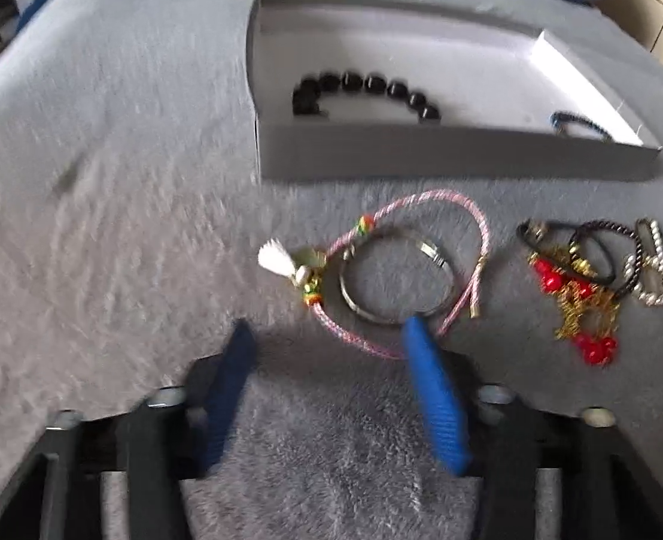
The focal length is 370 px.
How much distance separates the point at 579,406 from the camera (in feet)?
0.393

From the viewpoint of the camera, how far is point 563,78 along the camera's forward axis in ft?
0.884

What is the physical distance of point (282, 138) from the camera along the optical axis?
0.460 ft

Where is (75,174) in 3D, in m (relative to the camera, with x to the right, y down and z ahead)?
(-0.134, -0.046, 0.153)

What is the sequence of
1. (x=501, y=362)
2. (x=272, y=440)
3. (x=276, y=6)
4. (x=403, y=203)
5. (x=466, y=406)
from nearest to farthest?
1. (x=466, y=406)
2. (x=272, y=440)
3. (x=501, y=362)
4. (x=403, y=203)
5. (x=276, y=6)

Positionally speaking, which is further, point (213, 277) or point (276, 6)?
point (276, 6)

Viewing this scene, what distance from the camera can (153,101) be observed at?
19.1 centimetres

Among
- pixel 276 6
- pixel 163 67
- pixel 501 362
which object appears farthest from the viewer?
pixel 276 6

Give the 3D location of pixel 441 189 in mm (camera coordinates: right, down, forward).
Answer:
(55, -39, 175)

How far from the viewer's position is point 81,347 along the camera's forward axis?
111 mm

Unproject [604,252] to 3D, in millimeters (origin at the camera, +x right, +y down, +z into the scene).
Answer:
(152, -6, 165)

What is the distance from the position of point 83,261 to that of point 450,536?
172 mm

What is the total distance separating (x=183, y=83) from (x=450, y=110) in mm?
177

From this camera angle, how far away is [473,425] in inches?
2.74

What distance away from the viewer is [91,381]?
106mm

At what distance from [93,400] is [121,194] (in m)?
0.096

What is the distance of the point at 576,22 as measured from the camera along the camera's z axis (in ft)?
1.687

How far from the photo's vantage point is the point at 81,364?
0.354 feet

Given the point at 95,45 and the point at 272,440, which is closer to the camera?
the point at 272,440

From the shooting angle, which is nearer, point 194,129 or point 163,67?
point 194,129

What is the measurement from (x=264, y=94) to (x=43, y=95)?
0.168 m

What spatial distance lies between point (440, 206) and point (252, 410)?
0.403 ft

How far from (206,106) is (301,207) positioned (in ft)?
0.317
